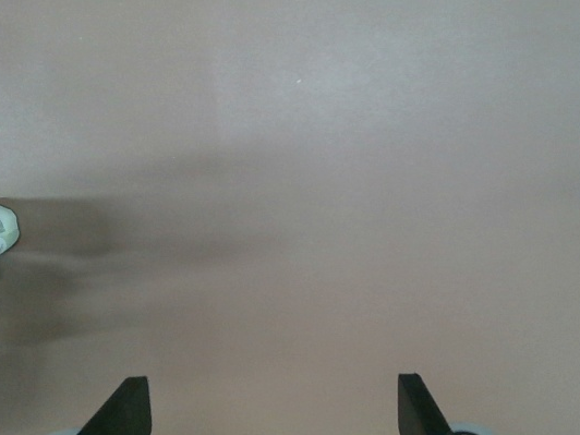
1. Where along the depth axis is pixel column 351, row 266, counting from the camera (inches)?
24.0 inches.
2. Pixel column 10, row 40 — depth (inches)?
20.7 inches.
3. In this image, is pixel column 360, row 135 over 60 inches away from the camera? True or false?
False.
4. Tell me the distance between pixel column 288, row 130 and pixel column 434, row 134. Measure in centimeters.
20.0 centimeters.
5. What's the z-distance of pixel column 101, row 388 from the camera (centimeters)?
63.6 centimeters.
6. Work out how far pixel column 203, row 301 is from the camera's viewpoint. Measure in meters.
0.612 meters.
